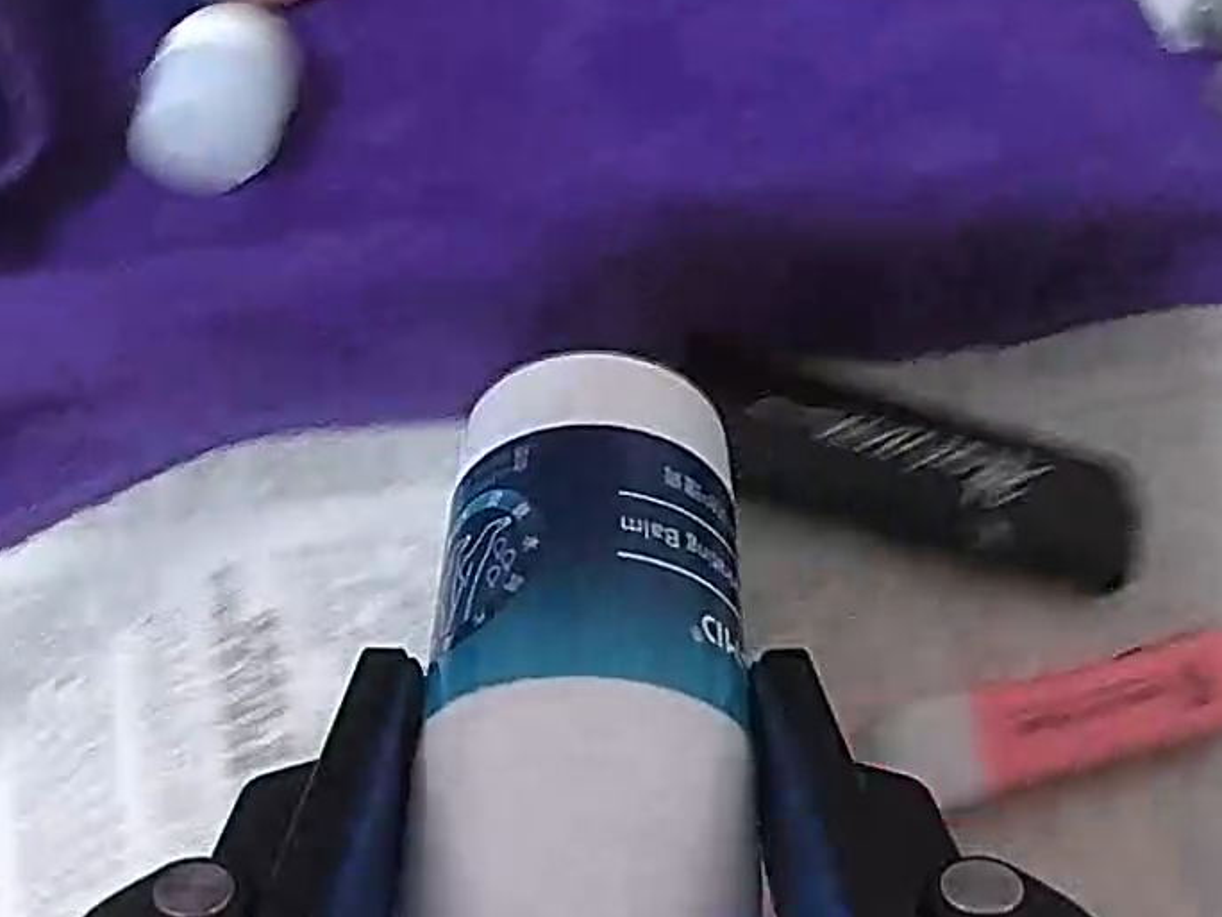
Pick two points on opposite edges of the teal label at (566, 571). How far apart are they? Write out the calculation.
Actual size ≈ 2.9 cm
Edges: (446, 567), (737, 577)
Apparent size = √((737 - 446)² + (577 - 567)²) = 291 px
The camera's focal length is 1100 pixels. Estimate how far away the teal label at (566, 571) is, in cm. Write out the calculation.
Distance from the camera = focal length × actual size / apparent size = 1100 × 2.9 / 291 = 11.0 cm
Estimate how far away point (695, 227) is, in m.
0.144
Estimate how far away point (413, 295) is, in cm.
13.8
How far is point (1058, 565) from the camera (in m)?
0.158
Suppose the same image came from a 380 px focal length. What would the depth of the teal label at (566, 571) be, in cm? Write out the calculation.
Distance from the camera = focal length × actual size / apparent size = 380 × 2.9 / 291 = 3.8 cm
